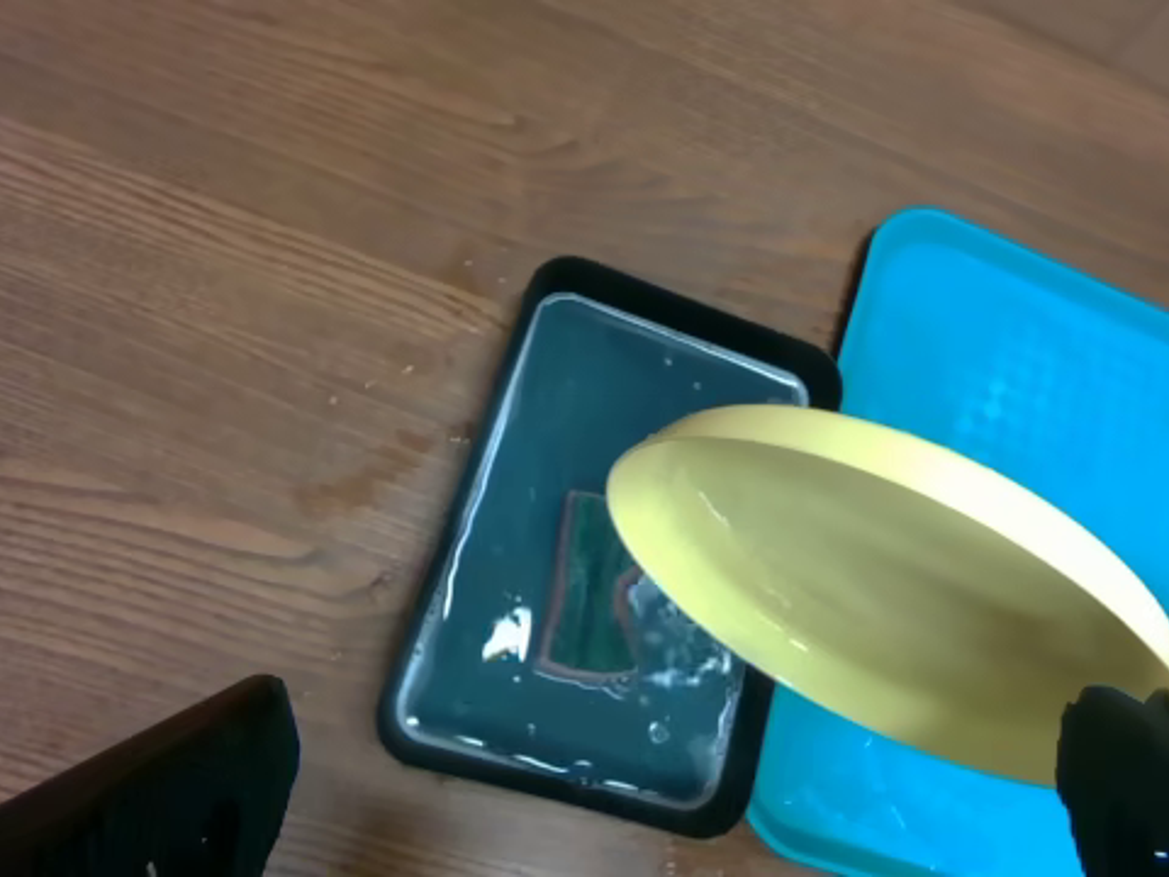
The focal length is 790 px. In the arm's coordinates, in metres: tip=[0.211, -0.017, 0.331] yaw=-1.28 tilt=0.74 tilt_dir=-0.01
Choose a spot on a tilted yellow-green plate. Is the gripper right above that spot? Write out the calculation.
Tilted yellow-green plate: pixel (897, 598)
Going straight down, the gripper lands at: (502, 655)
Offset right in the picture ≈ 0.115 m
Offset up in the picture ≈ 0.023 m
Picture right, in the arm's axes = (cos(yaw), sin(yaw)) = (cos(-1.28), sin(-1.28)) = (0.287, -0.958)
Picture up, in the arm's axes = (-sin(yaw), cos(yaw)) = (0.958, 0.287)
Move = offset right × picture right + offset up × picture up = 0.115 × (0.287, -0.958) + 0.023 × (0.958, 0.287) = (0.055, -0.104) m
Target = tip + move = (0.211, -0.017) + (0.055, -0.104) = (0.266, -0.121) m
Distance to move = √(0.055² + (-0.104)²) = 0.118 m
Lined up (within 0.02 m)? 0.118 ≥ 0.02, so no
